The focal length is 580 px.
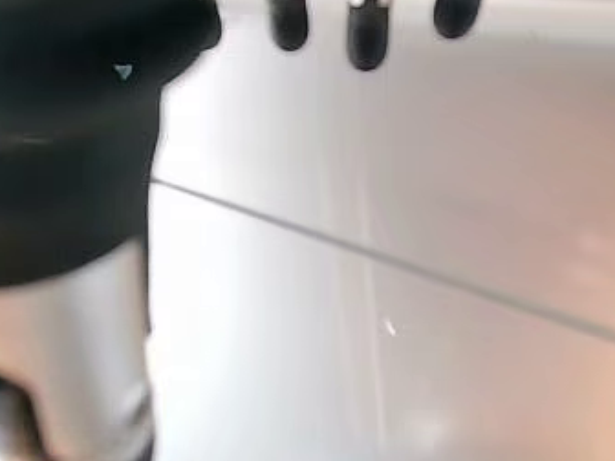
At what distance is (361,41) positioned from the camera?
18.1 cm

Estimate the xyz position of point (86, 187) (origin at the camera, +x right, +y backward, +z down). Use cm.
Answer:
(-2.5, -6.4, -0.5)

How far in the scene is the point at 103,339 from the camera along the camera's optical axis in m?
0.074

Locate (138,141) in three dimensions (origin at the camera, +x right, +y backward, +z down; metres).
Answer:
(-0.020, -0.066, -0.010)

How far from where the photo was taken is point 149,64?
0.200ft

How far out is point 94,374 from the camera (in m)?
0.075

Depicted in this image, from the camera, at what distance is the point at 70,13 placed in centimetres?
5.4

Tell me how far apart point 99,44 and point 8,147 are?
0.046ft

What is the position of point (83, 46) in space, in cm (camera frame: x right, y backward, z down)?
(-2.3, -5.7, -1.9)

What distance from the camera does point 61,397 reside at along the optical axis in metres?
0.073

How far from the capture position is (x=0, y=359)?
70 millimetres

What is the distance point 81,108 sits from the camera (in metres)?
0.059

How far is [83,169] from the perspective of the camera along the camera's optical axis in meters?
0.063
